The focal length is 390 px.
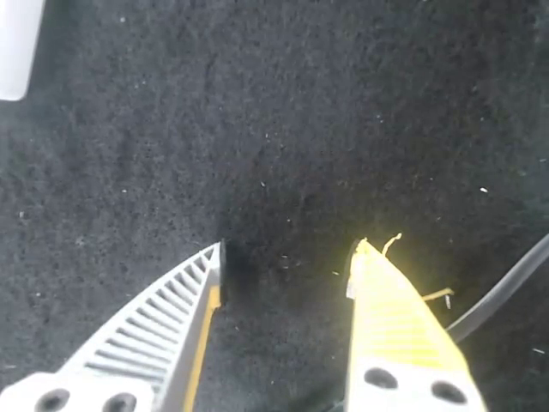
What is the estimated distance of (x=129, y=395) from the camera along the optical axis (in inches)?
2.48

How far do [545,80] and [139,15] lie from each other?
0.388ft

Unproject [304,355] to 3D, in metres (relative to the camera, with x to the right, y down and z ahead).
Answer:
(0.013, 0.052, 0.131)

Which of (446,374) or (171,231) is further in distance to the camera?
(171,231)

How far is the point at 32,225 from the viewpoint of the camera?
12.3cm

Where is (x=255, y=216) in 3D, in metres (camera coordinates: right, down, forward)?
(-0.003, 0.005, 0.122)

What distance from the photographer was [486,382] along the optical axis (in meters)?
0.13

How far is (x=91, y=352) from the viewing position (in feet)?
0.25

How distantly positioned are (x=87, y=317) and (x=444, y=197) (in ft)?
0.40

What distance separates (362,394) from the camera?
0.07 meters

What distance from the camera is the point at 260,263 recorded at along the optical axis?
125mm

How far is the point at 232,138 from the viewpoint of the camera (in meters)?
0.12

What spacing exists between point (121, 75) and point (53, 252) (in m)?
0.06

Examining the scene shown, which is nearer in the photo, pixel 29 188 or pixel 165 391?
pixel 165 391

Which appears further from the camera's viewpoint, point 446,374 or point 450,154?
point 450,154

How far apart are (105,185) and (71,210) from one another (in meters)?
0.01

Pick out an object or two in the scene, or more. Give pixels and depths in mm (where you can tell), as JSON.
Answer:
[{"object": "black cord", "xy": [506, 292]}, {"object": "bare black worktop", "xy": [283, 104], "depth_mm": 115}]

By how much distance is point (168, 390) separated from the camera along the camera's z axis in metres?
0.07
